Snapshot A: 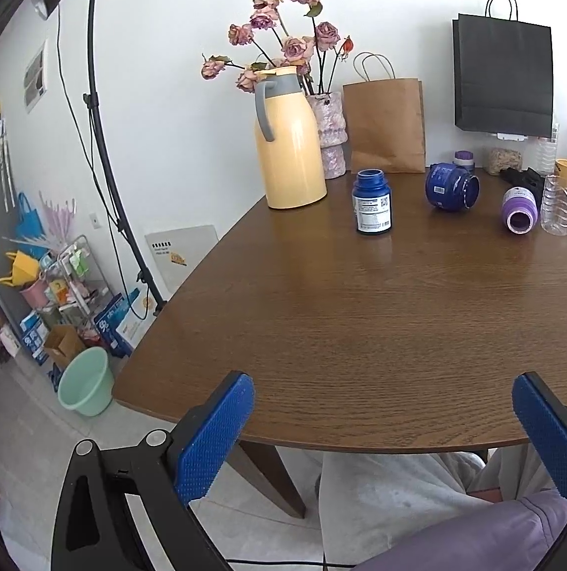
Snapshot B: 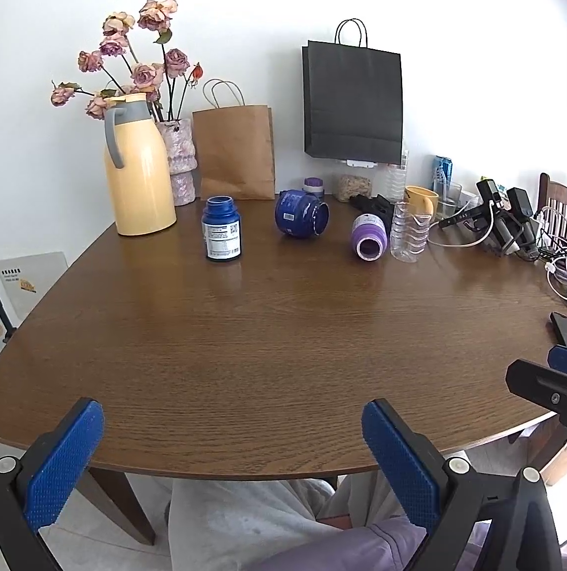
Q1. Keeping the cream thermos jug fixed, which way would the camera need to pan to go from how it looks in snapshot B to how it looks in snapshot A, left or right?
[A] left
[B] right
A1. A

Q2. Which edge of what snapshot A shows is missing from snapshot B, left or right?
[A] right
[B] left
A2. B

